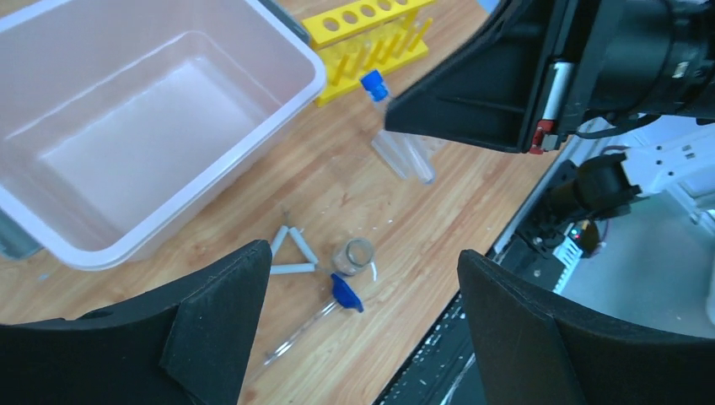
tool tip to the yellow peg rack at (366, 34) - 44.7 cm
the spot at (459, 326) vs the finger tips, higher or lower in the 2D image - lower
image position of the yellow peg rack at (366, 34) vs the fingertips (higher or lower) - higher
